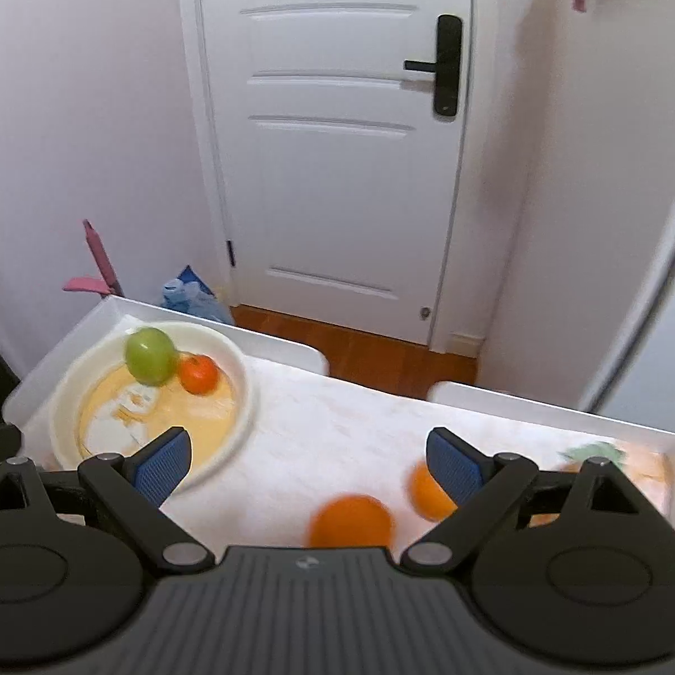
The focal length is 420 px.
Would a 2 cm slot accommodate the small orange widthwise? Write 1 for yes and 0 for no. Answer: 0
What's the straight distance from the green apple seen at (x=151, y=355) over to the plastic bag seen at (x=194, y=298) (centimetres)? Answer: 69.2
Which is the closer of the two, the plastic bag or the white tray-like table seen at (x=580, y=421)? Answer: white tray-like table
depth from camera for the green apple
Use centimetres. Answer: 37.8
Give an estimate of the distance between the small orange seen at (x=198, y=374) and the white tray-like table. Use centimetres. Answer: 36.3
